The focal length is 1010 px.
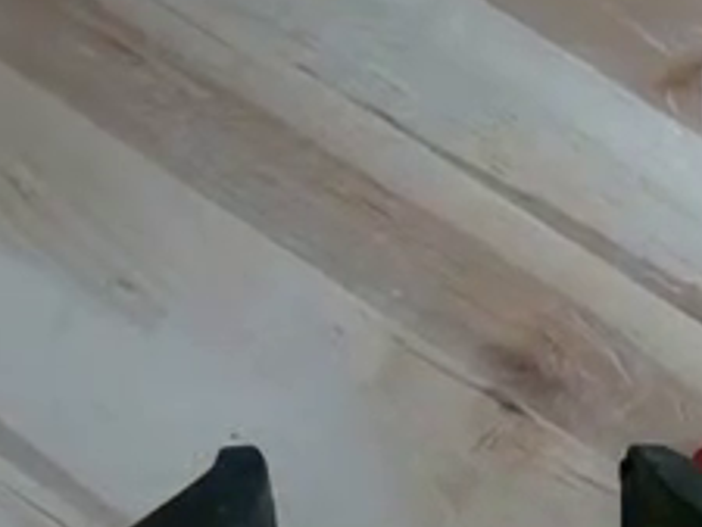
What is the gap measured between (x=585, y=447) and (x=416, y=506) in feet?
0.154

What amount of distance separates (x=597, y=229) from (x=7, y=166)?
16.2 centimetres

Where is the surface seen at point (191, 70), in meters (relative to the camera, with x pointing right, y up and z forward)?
(-0.044, 0.053, 0.283)

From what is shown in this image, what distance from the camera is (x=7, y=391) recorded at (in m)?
0.270

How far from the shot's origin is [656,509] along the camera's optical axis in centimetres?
9.2

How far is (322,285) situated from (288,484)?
54 mm

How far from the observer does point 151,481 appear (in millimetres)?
265

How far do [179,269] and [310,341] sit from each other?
1.60 inches

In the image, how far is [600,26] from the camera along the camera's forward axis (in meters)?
0.280

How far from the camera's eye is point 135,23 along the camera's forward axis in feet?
0.936

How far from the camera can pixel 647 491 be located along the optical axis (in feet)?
0.316

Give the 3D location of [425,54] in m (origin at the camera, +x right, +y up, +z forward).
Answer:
(0.021, 0.057, 0.281)

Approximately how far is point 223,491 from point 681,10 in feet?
0.767

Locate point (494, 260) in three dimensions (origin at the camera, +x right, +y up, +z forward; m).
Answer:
(0.039, 0.001, 0.271)

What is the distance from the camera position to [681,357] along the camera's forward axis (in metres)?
0.265

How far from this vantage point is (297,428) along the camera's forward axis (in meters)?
0.266

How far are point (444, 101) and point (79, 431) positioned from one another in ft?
0.436

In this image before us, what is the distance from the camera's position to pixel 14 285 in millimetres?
275
